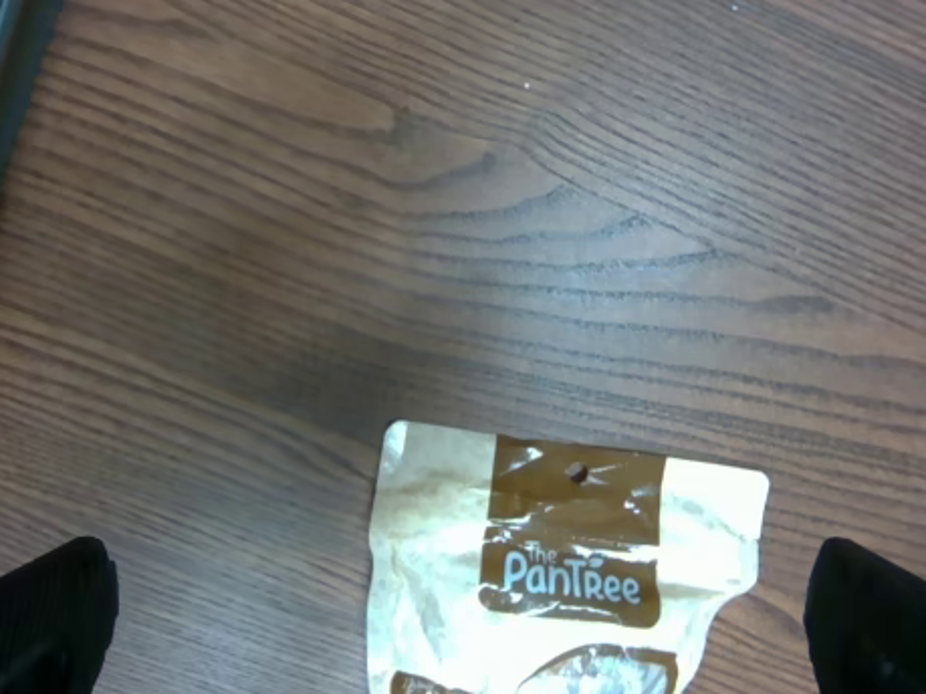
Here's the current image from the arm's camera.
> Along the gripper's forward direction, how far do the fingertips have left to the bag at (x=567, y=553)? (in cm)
13.4 centimetres.
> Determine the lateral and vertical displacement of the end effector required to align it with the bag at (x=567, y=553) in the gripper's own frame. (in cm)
It's 4.9 centimetres right and 12.3 centimetres down.
